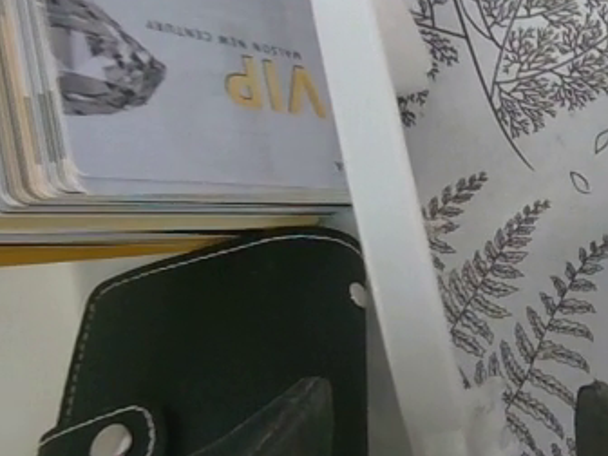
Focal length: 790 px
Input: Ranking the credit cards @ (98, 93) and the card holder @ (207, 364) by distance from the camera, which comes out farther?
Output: I think the card holder.
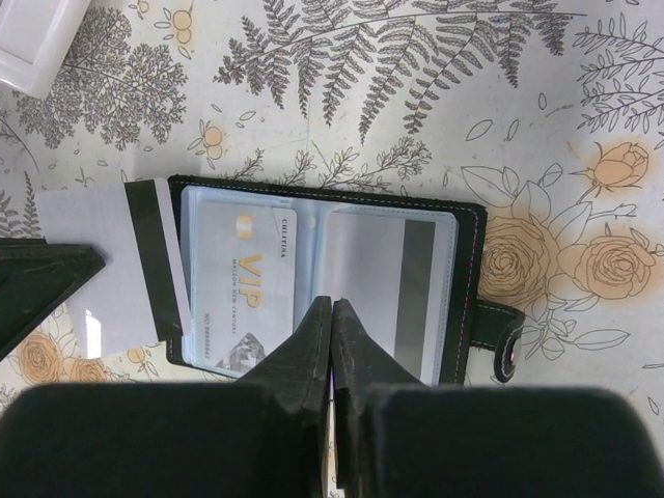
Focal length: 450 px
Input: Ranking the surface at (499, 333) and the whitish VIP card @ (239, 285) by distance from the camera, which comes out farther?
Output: I think the whitish VIP card @ (239, 285).
